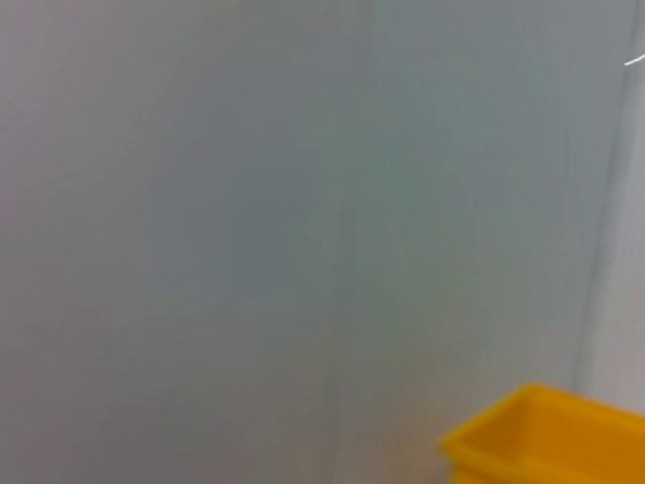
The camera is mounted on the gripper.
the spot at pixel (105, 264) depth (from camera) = 28 cm
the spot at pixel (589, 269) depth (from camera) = 67 cm
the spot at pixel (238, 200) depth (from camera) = 32 cm
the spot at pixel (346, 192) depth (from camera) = 37 cm
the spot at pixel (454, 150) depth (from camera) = 44 cm
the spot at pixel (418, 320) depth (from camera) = 44 cm
